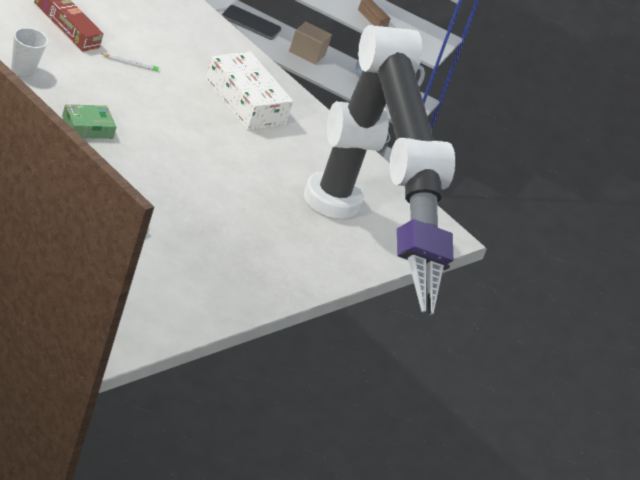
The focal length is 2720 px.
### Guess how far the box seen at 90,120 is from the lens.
521 cm

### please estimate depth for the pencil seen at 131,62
546 cm

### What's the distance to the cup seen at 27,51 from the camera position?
528 cm

